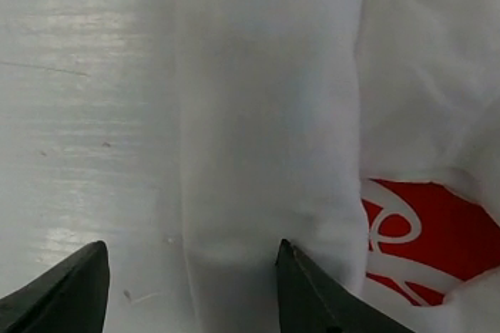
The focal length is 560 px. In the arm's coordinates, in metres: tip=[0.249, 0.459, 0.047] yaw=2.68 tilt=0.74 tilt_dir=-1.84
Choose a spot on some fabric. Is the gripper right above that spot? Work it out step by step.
Fabric: at (425, 30)
Going straight down, the gripper lands at: (209, 238)
Gap right in the picture ≈ 0.062 m
Gap up in the picture ≈ 0.062 m
Picture right, in the arm's axes = (cos(yaw), sin(yaw)) = (cos(2.68), sin(2.68)) = (-0.895, 0.445)
Picture up, in the arm's axes = (-sin(yaw), cos(yaw)) = (-0.445, -0.895)
Move = gap right × picture right + gap up × picture up = 0.062 × (-0.895, 0.445) + 0.062 × (-0.445, -0.895) = (-0.083, -0.028) m
Goal = tip + move = (0.249, 0.459) + (-0.083, -0.028) = (0.166, 0.431) m
Distance to move = √((-0.083)² + (-0.028)²) = 0.088 m
Lined up (within 0.02 m)? 0.088 ≥ 0.02, so no
